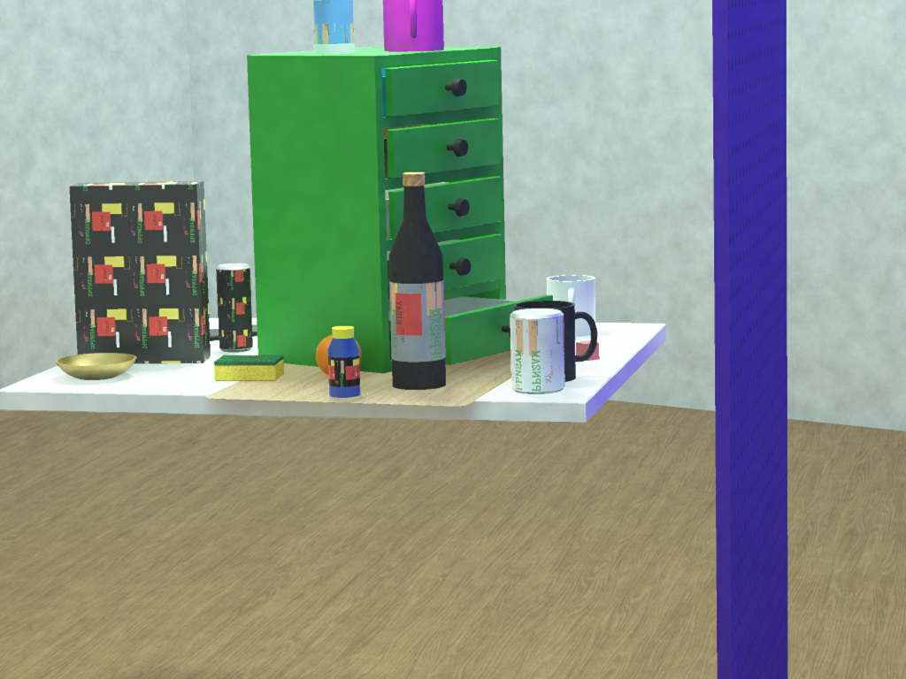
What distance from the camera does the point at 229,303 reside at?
12.192 feet

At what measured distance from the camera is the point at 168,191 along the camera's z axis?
11.798 feet

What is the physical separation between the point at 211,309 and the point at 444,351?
14.474 feet

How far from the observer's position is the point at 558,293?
3.798m

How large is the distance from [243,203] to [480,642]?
11.101ft

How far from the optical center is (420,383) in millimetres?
3355

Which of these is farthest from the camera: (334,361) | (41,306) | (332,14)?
(41,306)

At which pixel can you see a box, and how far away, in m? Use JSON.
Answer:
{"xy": [141, 270], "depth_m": 3.619}

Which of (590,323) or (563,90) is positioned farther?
(563,90)

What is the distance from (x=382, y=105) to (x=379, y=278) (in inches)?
9.87

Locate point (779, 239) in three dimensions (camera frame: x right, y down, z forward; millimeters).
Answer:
(509, -157, 3746)

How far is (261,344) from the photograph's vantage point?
11.928ft

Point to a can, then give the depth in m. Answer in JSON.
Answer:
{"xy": [537, 351], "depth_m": 3.288}

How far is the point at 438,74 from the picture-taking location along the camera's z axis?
3535 millimetres

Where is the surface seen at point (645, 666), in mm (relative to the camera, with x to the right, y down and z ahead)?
(340, 578, 4242)

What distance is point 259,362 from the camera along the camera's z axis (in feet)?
11.335

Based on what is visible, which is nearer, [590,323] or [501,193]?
[590,323]

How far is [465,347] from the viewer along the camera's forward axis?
3.481m

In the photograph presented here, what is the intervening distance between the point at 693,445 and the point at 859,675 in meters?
2.037
